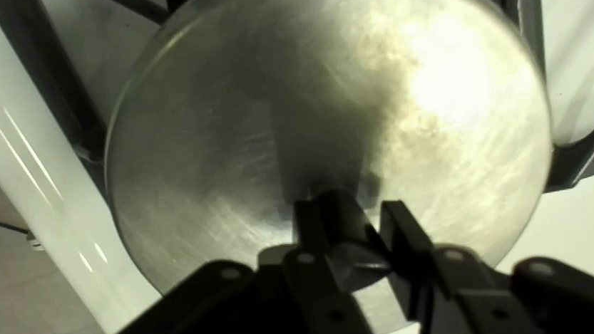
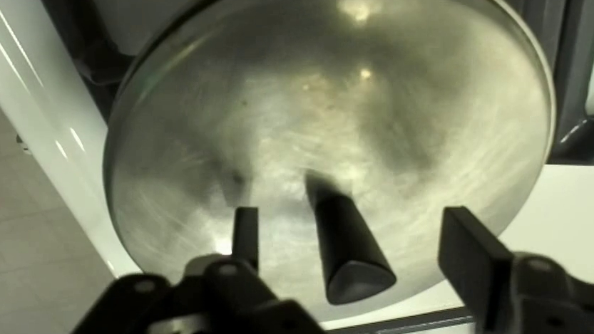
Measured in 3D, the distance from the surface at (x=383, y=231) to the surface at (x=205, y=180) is 0.07 metres.
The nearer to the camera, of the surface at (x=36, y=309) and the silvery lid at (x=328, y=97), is the silvery lid at (x=328, y=97).
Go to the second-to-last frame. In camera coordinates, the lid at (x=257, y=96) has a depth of 0.15 metres.
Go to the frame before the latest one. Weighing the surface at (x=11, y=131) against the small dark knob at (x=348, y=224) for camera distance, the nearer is the small dark knob at (x=348, y=224).
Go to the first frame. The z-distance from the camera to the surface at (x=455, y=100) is 0.16 metres.
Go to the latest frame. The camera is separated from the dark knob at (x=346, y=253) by 0.15 metres.
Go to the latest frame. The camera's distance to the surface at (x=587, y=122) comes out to 0.30 metres.
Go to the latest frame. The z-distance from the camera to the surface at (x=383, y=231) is 0.18 metres.
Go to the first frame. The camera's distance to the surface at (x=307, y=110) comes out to 0.15 metres.
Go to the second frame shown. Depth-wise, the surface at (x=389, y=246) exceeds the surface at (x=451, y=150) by 0.03 metres.
